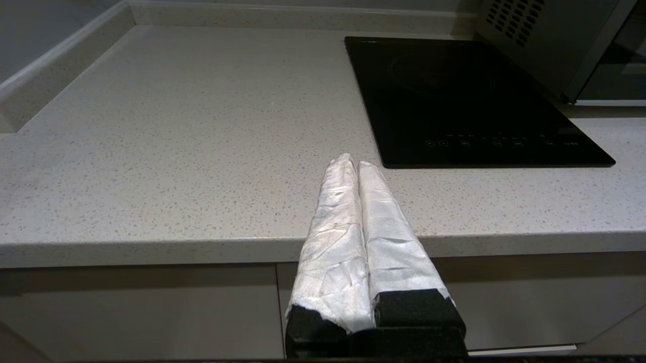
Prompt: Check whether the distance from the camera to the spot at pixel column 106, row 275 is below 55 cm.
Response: yes

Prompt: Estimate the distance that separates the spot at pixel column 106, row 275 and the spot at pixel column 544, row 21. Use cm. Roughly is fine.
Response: approx. 73 cm

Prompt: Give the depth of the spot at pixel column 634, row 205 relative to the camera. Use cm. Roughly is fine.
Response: approx. 37 cm

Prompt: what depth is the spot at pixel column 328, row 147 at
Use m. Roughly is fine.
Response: approx. 0.42 m

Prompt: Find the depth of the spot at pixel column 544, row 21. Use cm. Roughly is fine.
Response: approx. 54 cm

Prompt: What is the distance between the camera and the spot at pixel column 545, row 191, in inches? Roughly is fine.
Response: approx. 15 in

